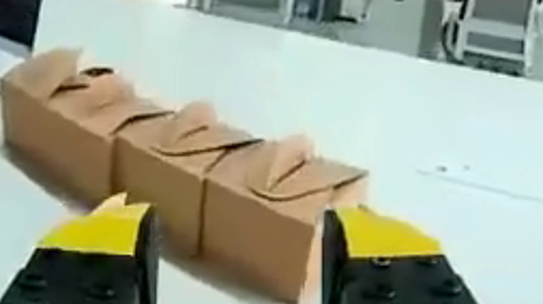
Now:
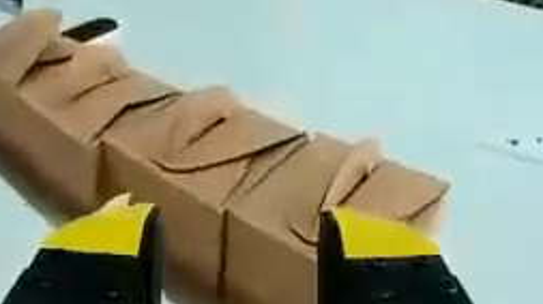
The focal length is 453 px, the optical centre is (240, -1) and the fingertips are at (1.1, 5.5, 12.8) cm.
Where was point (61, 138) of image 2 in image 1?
[83, 134]
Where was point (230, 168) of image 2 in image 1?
[209, 154]
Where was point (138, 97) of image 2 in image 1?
[142, 112]
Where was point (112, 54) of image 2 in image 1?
[124, 84]
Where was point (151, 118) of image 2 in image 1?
[151, 126]
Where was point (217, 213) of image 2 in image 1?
[199, 180]
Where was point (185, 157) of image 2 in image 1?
[178, 146]
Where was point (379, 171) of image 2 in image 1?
[316, 161]
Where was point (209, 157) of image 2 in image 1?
[194, 146]
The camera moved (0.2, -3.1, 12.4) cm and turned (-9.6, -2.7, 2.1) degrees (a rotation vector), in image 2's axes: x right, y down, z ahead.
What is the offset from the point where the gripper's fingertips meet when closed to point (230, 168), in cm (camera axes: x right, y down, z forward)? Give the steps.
Match in image 1: (209, 154)
Lens distortion: small
Without the rotation = (209, 154) rotated by (9.6, 2.7, -2.1) degrees = (235, 73)
Parallax in y = 73 - 168 = -95 px
Pixels from centre = 73 - (-1) = 74 px
Depth = (focal length × move down - pixels from centre × move ahead) / parallax = (453 × (-3.1) - 74 × 12.4) / (-95) = (-1404.3 - 917.6) / (-95) = -2321.9 / (-95) = 24.4 cm
Right of the camera ≈ -0.5 cm
Down from the camera ≈ 9.6 cm
From the fingertips = (right, down, depth) - fingertips = (-0.5, 9.6, 24.4) - (1.1, 5.5, 12.8) = (-1.6, 4.1, 11.6) cm
Between the fingers? no
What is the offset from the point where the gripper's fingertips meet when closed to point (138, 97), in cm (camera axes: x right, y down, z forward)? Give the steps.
Match in image 1: (142, 112)
Lens distortion: small
Without the rotation = (142, 112) rotated by (9.6, 2.7, -2.1) degrees = (169, 36)
Parallax in y = 36 - 97 = -61 px
Pixels from centre = 36 - (-1) = 37 px
Depth = (focal length × move down - pixels from centre × move ahead) / parallax = (453 × (-3.1) - 37 × 12.4) / (-61) = (-1404.3 - 458.8) / (-61) = -1863.1 / (-61) = 30.5 cm
Right of the camera ≈ -7.1 cm
Down from the camera ≈ 6.8 cm
From the fingertips = (right, down, depth) - fingertips = (-7.1, 6.8, 30.5) - (1.1, 5.5, 12.8) = (-8.2, 1.3, 17.7) cm
Between the fingers? no
